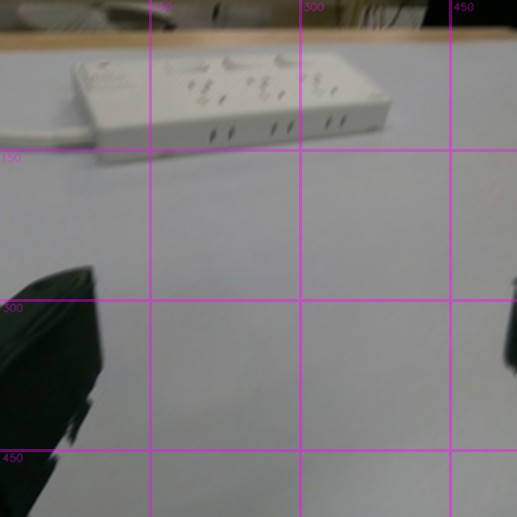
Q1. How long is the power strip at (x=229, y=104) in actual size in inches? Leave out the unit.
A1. 8.4

